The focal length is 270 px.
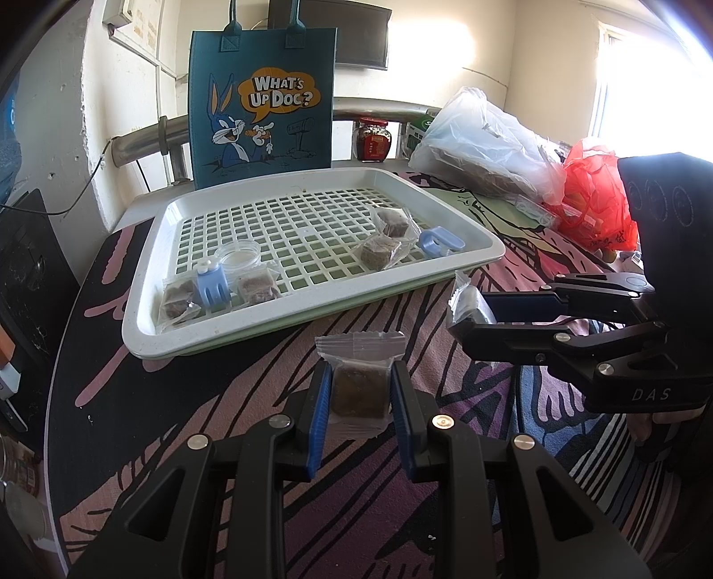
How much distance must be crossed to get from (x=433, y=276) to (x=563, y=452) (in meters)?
0.155

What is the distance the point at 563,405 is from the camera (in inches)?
5.66

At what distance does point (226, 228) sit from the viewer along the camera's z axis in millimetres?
263

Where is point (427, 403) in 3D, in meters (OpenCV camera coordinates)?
(0.024, 0.036, 0.088)

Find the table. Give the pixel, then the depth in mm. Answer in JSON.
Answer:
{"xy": [187, 401], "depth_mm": 133}

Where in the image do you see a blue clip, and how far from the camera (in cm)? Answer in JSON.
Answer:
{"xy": [210, 285], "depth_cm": 16.2}

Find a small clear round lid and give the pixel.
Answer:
[236,258]

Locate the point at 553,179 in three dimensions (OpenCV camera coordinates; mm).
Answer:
(337, -206, 352)

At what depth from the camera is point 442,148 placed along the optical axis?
45.1 cm

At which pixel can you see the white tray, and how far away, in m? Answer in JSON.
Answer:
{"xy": [147, 312], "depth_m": 0.144}

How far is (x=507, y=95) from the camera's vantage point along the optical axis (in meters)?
1.713

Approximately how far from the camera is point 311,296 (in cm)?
15.3

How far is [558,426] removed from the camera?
132mm

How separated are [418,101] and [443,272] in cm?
195.2

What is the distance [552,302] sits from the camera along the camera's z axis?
130 millimetres

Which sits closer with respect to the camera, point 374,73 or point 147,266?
point 147,266

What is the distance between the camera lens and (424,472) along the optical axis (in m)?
0.065

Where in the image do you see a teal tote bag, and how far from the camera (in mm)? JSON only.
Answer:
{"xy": [263, 103], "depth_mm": 356}

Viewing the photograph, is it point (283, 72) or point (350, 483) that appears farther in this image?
point (283, 72)

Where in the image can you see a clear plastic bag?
(486, 152)

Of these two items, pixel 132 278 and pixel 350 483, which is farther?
pixel 132 278

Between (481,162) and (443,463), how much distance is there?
516 millimetres

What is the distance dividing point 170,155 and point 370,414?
0.574 m
